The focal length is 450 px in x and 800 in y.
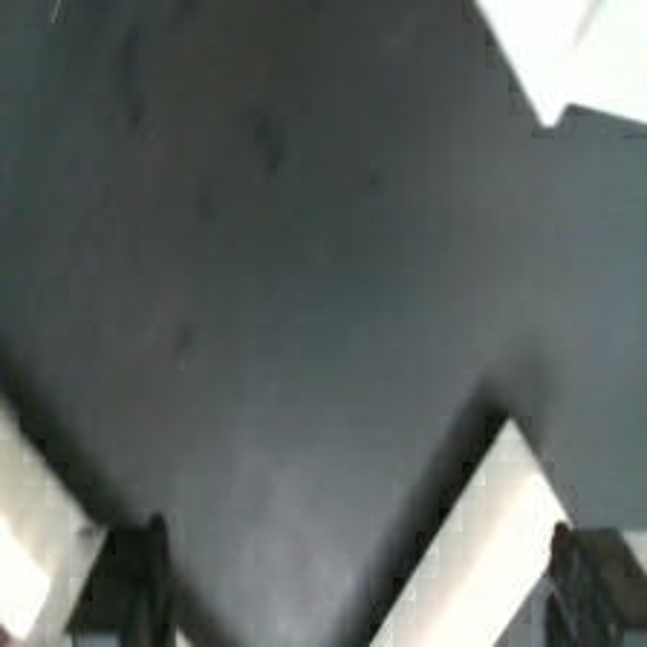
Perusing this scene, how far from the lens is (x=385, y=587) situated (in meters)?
0.224

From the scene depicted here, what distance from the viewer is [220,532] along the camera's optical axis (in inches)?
8.61

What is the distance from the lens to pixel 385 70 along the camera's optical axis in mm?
182

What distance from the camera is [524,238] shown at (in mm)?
194

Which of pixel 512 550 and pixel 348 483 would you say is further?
pixel 348 483

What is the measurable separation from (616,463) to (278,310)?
161 millimetres

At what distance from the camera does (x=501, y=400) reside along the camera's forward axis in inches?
8.16

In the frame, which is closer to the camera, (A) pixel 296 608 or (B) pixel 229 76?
(B) pixel 229 76

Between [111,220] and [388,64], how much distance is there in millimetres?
120

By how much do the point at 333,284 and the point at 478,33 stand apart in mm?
81

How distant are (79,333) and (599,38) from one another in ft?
0.728

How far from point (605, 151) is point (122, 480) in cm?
22.6

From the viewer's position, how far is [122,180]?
0.619ft

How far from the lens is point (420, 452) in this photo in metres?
0.212

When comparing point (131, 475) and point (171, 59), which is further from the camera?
point (131, 475)

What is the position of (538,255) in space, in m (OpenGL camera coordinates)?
(0.090, 0.015, -0.196)

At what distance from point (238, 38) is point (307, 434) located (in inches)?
3.95

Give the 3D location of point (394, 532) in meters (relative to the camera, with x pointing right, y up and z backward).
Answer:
(0.032, -0.058, -0.219)

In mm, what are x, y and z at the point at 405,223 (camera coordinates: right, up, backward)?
(33, 23, -193)

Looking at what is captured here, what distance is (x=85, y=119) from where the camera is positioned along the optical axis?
18.4 centimetres

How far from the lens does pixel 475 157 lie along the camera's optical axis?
0.188 m
